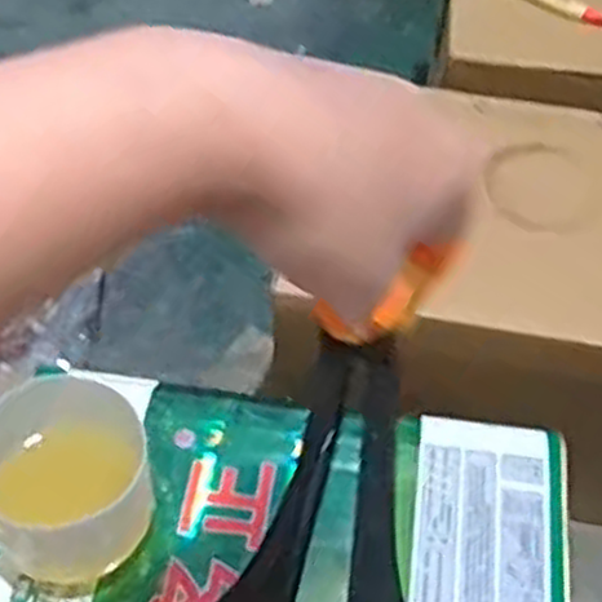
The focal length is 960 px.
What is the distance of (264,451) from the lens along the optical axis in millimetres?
590

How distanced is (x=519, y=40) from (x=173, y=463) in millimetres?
501

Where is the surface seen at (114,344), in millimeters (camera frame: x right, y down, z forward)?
(-181, 42, 941)

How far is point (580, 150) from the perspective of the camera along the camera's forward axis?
2.413 feet

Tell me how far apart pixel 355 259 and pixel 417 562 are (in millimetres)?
330

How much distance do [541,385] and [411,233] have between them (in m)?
0.431

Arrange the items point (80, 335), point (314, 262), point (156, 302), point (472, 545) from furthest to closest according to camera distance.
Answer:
1. point (156, 302)
2. point (80, 335)
3. point (472, 545)
4. point (314, 262)

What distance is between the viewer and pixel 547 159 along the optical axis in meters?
0.725

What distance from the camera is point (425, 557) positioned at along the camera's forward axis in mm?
558

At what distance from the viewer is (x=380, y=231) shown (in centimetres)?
27.5

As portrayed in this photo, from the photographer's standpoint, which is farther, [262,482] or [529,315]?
[529,315]

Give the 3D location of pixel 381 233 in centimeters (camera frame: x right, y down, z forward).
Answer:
(2.3, -1.9, 27.6)

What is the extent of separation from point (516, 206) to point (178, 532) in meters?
0.341

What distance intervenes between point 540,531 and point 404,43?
2.926ft

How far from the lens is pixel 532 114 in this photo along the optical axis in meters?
0.767

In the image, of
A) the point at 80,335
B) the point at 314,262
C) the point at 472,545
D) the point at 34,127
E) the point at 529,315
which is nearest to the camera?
the point at 34,127

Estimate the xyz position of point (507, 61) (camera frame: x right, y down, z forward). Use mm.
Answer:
(180, -209, 844)

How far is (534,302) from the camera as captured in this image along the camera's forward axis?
2.234 feet

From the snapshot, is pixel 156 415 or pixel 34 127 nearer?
pixel 34 127

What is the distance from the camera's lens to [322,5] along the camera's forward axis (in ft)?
4.364

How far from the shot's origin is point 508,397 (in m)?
0.699

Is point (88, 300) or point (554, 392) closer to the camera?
point (554, 392)

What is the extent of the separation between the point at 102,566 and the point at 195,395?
0.137 m
